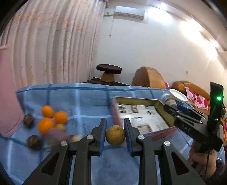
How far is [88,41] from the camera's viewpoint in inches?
64.48

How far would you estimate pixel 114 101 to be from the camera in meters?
0.255

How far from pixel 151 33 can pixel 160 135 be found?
8.499ft

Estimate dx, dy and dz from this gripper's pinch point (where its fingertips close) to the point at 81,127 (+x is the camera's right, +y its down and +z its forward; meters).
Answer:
(-0.081, 0.039, 0.069)

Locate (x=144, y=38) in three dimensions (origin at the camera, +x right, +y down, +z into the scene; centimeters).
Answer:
(81.4, -161.5, 187.7)

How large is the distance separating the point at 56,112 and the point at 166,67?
8.931 ft

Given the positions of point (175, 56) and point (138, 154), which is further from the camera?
point (175, 56)

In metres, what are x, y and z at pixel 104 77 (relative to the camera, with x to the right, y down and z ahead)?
(-0.246, -0.489, 2.066)

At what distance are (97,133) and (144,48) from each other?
2.532 metres

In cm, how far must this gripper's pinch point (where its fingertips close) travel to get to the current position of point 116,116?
8.8

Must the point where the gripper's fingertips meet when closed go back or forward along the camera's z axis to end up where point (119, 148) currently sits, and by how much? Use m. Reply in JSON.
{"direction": "forward", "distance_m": 0.044}

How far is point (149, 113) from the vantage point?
0.314 metres

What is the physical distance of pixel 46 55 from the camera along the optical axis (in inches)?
29.72

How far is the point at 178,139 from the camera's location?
0.676 ft

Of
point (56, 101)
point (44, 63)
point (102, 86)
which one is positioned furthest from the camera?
point (44, 63)

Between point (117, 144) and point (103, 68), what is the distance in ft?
6.338

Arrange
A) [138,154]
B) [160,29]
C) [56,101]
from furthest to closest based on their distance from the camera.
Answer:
[160,29] → [56,101] → [138,154]

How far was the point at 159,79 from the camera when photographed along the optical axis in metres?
1.185

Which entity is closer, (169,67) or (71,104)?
(71,104)

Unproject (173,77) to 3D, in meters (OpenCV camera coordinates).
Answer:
(1.853, -0.624, 2.201)

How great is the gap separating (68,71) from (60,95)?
4.372 ft

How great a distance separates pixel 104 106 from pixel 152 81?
1070mm

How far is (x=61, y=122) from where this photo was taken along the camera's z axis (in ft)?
0.616

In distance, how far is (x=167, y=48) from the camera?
1846 mm

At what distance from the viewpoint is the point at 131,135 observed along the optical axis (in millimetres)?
82

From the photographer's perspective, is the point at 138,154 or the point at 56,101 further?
the point at 56,101

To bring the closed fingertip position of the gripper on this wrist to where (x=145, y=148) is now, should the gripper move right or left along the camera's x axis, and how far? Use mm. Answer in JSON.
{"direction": "right", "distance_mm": 26}
